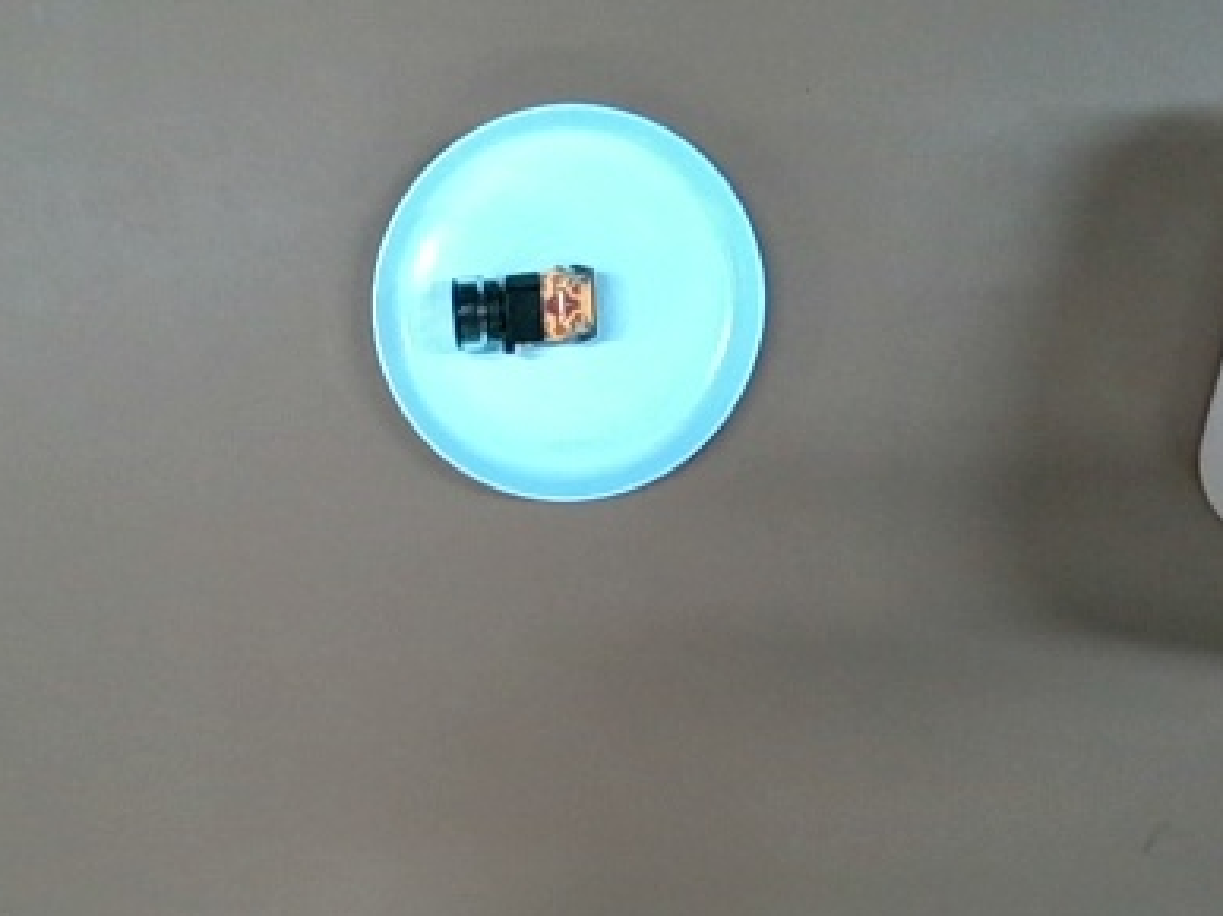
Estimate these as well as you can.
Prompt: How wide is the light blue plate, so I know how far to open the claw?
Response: Around 18.5 cm.

